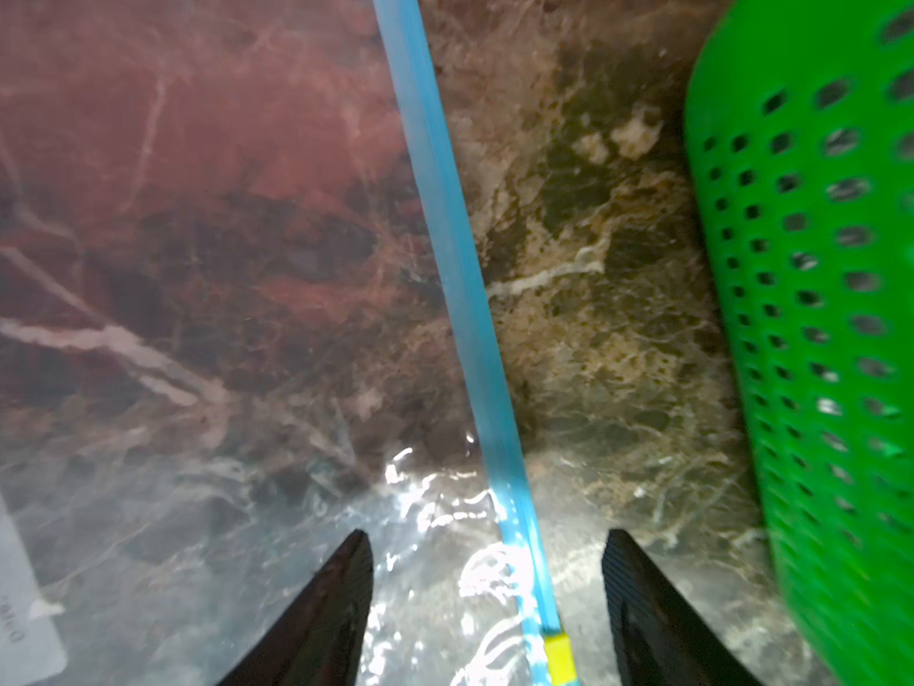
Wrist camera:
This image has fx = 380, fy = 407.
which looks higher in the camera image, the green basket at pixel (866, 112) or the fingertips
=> The green basket at pixel (866, 112)
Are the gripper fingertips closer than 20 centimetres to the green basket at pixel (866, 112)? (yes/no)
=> Yes
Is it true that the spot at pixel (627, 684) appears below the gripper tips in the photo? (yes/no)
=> Yes
